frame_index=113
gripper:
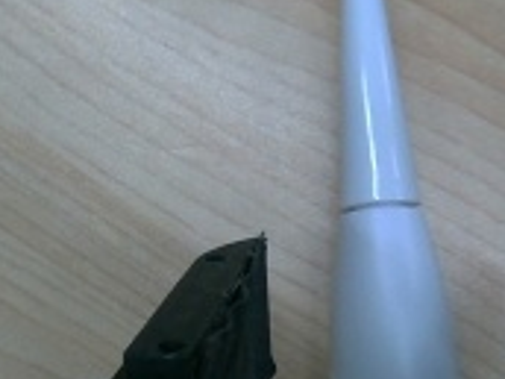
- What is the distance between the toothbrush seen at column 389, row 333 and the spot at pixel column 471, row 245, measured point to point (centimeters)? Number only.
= 3.3
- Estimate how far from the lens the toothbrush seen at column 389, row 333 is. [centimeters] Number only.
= 11.1
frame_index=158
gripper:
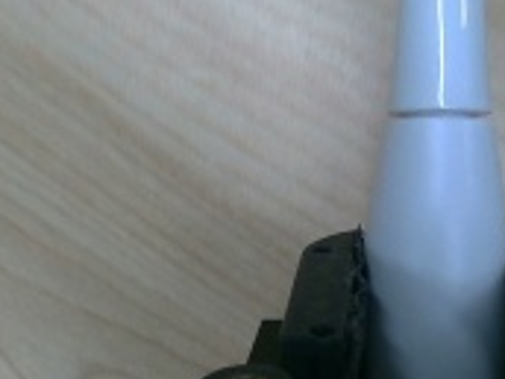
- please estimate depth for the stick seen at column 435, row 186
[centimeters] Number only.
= 8.5
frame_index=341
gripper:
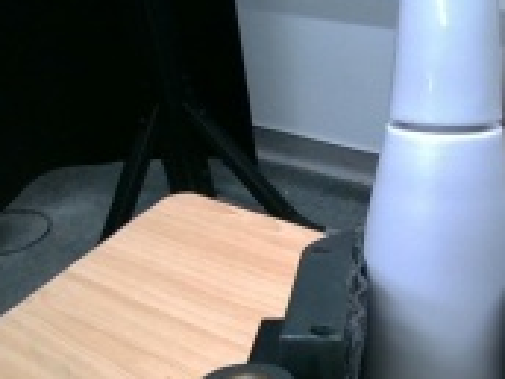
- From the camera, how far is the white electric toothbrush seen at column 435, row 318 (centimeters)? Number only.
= 8.6
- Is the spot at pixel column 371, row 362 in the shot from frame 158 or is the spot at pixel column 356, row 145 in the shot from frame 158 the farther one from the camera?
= spot at pixel column 356, row 145 in the shot from frame 158
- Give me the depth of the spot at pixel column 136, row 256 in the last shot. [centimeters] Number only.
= 55.5
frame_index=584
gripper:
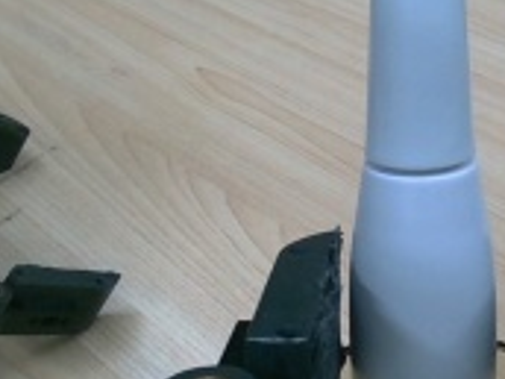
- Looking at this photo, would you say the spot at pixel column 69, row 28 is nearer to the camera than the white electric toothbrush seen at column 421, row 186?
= No.
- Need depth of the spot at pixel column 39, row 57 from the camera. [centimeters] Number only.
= 35.8
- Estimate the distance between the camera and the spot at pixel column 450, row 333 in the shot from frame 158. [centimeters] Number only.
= 8.4
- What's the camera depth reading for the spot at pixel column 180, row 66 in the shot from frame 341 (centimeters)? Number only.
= 149.2
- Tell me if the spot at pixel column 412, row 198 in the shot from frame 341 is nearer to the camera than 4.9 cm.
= No.
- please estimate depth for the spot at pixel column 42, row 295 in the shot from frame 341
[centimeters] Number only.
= 53.4
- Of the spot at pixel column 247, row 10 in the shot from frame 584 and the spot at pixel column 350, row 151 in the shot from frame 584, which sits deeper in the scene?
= spot at pixel column 247, row 10 in the shot from frame 584
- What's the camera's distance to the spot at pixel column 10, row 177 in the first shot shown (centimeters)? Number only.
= 14.4
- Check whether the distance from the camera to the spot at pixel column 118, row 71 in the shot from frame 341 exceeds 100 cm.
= Yes.
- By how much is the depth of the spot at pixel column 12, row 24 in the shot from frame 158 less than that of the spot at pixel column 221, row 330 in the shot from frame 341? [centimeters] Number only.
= 32.4
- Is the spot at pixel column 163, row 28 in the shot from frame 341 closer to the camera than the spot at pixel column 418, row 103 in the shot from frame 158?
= No.
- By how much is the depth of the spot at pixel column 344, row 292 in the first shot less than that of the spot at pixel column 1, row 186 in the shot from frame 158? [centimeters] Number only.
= 2.2
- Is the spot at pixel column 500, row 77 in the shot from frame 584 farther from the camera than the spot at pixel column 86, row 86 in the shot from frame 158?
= Yes.
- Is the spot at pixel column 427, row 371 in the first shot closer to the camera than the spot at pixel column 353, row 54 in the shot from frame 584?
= Yes.
